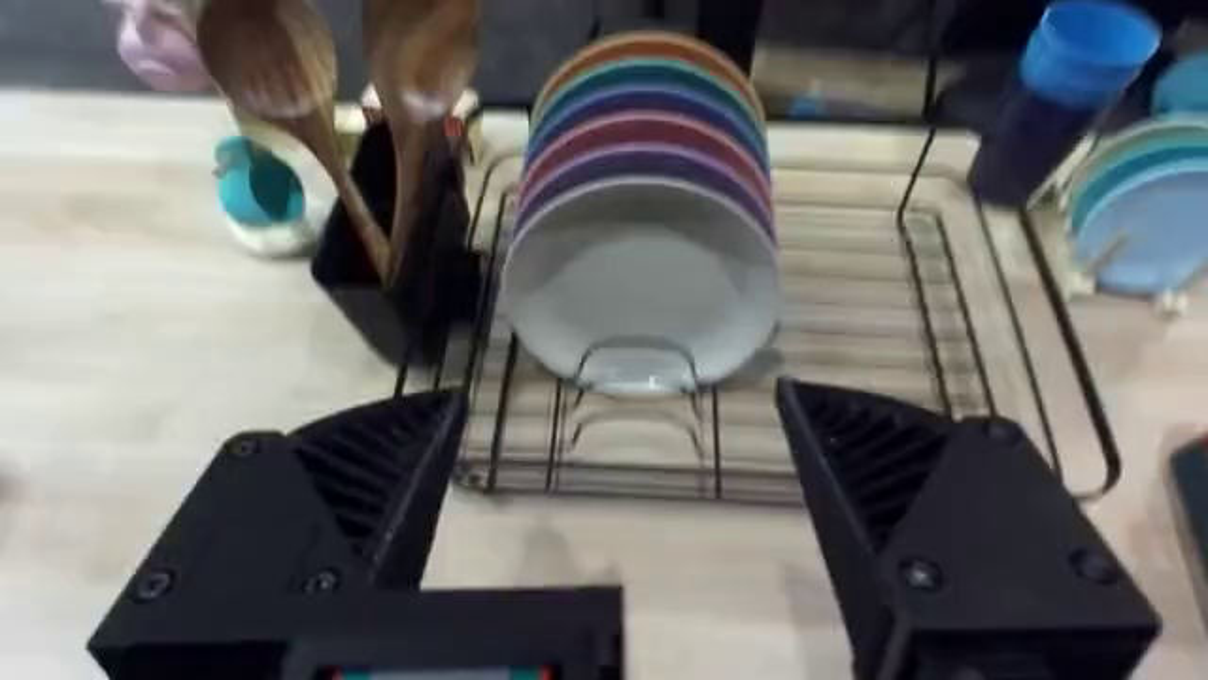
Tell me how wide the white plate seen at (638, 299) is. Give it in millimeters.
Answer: Something like 174 mm.
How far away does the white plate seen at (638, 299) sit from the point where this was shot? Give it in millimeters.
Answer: It's roughly 456 mm from the lens.
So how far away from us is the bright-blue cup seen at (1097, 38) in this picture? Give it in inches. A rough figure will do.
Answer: Close to 20 in.
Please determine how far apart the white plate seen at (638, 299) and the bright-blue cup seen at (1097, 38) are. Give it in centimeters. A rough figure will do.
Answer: Looks like 39 cm.
